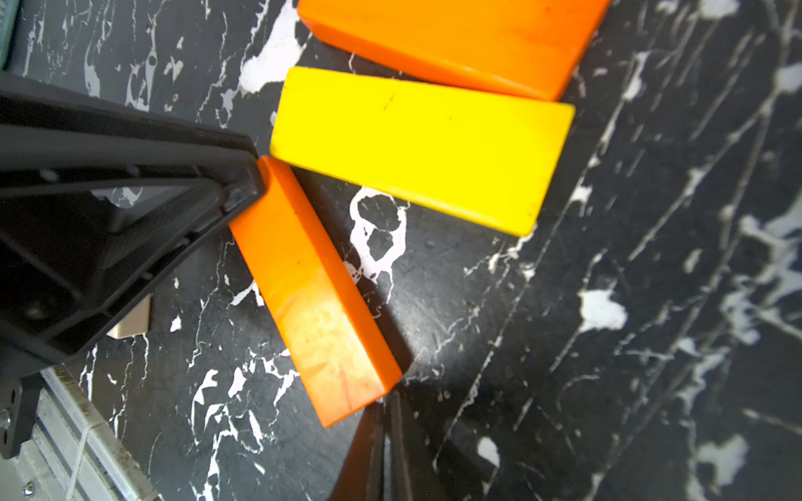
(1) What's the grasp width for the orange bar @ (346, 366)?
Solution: Approx. 30 millimeters
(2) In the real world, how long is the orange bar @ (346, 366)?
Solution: Approx. 74 millimeters
